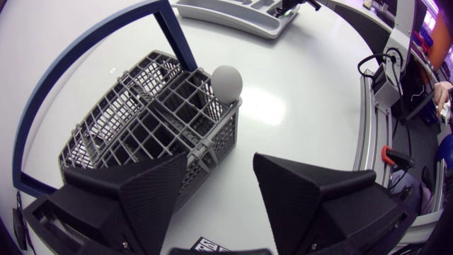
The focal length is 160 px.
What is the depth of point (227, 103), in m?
0.14
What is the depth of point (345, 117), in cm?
24.9
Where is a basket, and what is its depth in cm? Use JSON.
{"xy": [141, 121], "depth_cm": 14.8}
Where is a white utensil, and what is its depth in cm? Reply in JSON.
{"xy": [226, 81], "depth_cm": 12.8}
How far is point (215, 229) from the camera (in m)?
0.19
